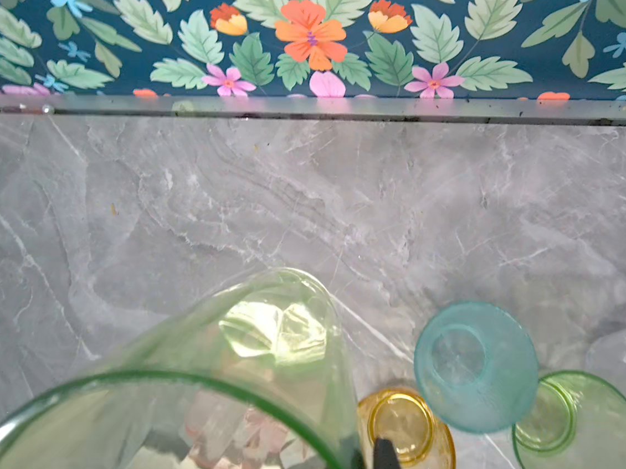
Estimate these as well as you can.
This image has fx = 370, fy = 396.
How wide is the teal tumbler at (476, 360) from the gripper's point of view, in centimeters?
7.9 cm
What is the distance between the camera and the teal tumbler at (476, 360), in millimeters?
250 mm
